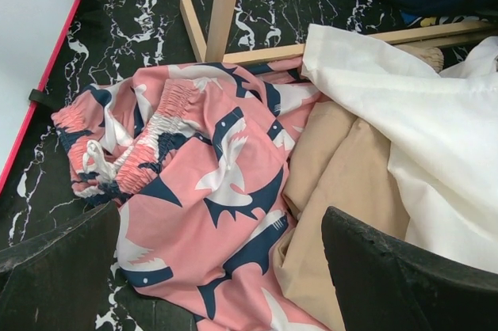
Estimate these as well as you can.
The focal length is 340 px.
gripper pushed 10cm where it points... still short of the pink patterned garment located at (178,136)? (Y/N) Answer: Y
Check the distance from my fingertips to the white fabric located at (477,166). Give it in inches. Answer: Around 13.2in
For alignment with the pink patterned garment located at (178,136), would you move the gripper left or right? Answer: Left
